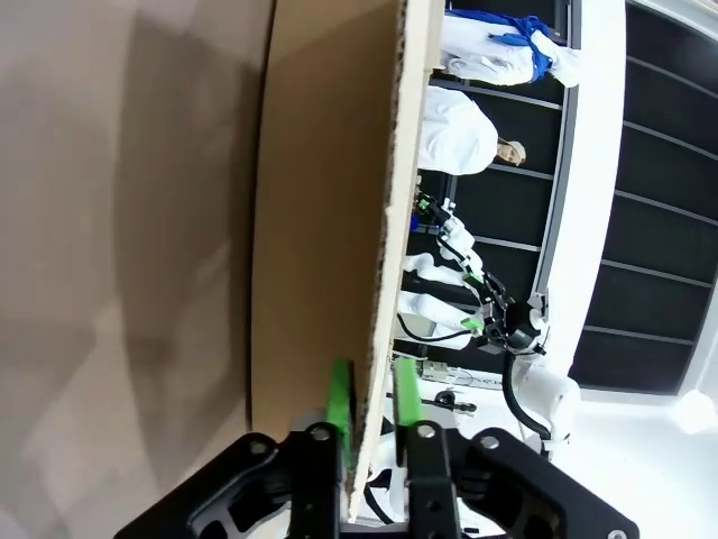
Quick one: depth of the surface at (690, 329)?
170.1 in

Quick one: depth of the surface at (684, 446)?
142.1 in

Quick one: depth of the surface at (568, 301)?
176.6 in

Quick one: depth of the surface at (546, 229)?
173.0 in

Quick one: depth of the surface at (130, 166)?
5.3 in

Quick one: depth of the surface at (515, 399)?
29.6 in

